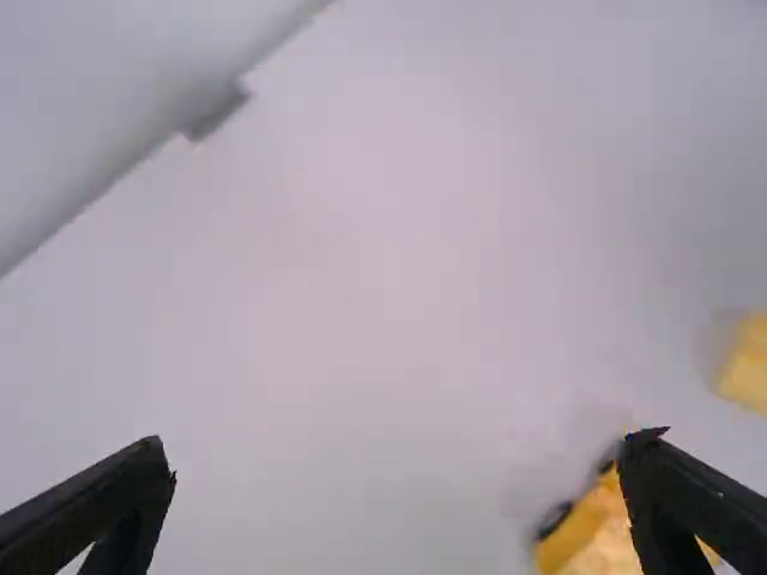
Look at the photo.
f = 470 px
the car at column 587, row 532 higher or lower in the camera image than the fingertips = lower
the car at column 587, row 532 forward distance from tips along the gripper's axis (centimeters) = 8
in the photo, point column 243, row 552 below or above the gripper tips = below
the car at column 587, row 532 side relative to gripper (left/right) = right
